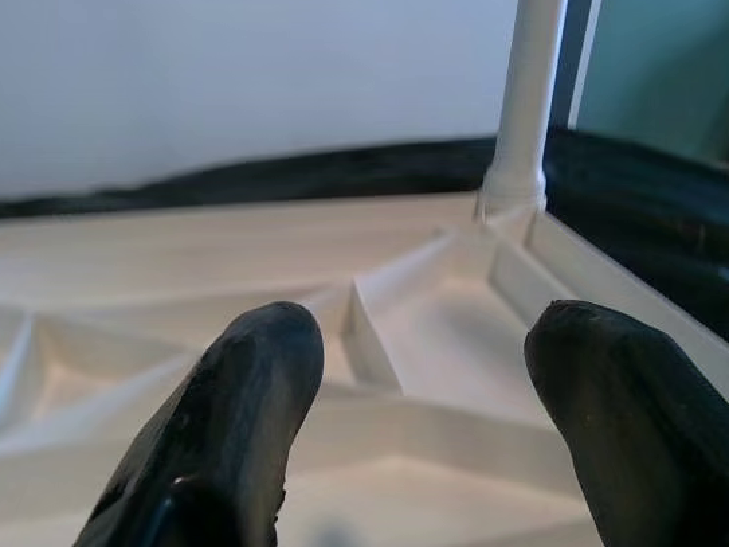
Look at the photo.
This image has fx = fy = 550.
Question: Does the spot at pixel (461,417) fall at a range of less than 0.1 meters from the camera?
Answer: Nope.

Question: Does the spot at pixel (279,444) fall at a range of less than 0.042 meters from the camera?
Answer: Nope.

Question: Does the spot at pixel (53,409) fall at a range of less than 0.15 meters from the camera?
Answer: Nope.

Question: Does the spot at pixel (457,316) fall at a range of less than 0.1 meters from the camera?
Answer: Nope.

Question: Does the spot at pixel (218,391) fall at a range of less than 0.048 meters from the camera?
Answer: Nope.

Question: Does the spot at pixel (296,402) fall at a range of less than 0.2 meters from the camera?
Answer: Yep.

